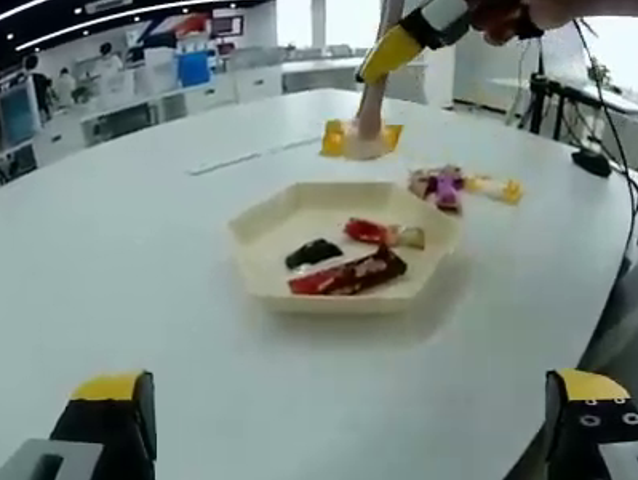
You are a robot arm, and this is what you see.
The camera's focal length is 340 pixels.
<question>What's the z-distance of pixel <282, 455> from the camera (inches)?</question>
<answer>6.5</answer>
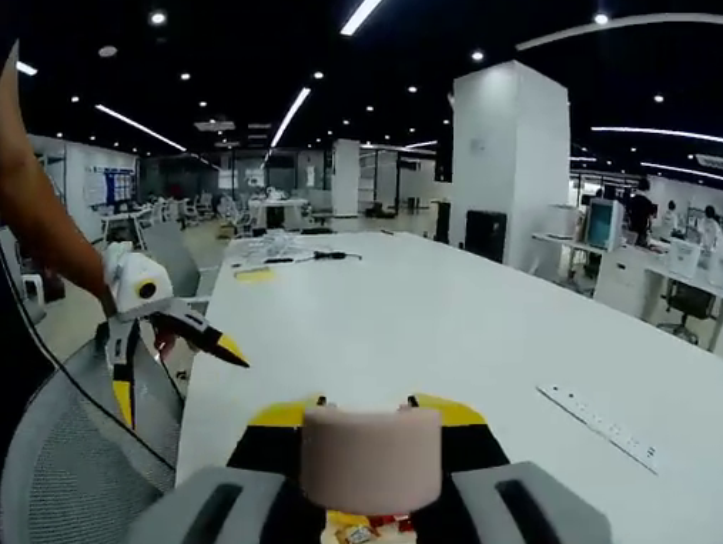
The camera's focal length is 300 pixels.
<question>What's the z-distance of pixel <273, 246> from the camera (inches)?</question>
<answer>53.5</answer>
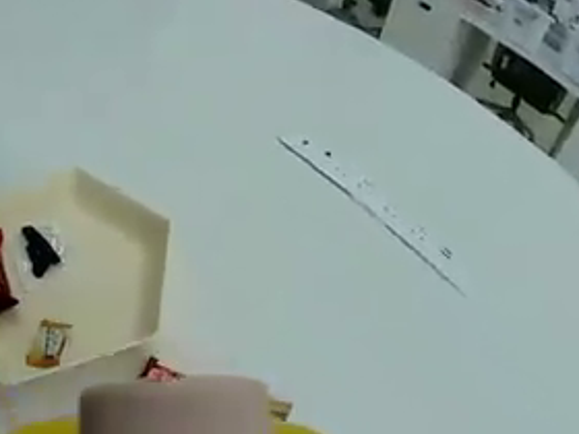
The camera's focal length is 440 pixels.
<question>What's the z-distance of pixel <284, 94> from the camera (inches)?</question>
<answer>26.5</answer>
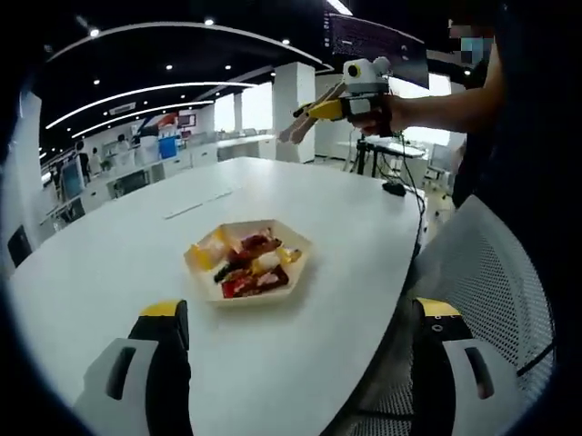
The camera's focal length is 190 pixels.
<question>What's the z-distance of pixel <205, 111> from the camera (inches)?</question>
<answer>215.0</answer>
